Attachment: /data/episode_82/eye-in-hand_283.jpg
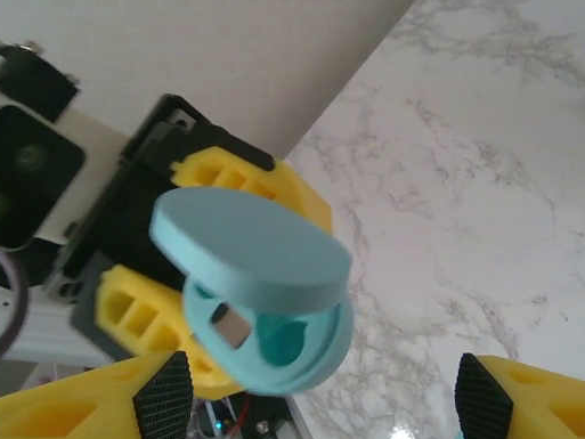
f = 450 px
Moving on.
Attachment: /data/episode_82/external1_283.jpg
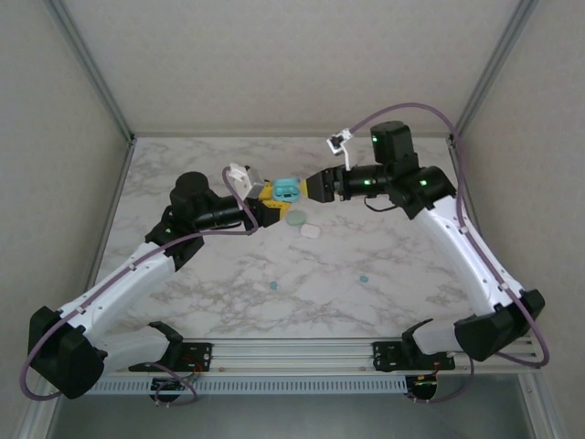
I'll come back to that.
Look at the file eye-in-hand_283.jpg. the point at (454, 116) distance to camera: 0.545 m
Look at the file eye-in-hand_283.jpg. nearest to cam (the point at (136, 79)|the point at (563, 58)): the point at (563, 58)
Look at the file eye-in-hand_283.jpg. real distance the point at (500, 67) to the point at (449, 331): 0.327 m
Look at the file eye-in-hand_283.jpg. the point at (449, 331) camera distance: 0.441 m
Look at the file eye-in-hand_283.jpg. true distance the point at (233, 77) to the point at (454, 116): 0.351 m
